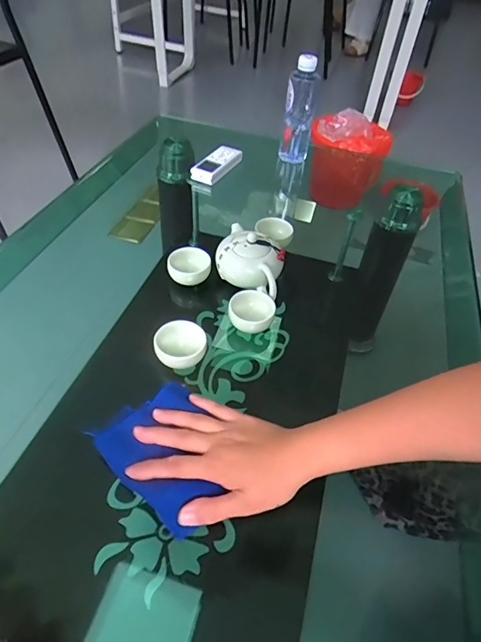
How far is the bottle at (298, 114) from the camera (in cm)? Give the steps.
Endpoints: (307, 53), (291, 163)
Physical span ≈ 21.9 cm
Span in pixels = √((307 − 291)² + (163 − 53)²) = 111 px
Focal length ≈ 420 px
Depth = focal length × physical span ÷ span in pixels = 420 × 21.9 ÷ 111 = 82.9 cm
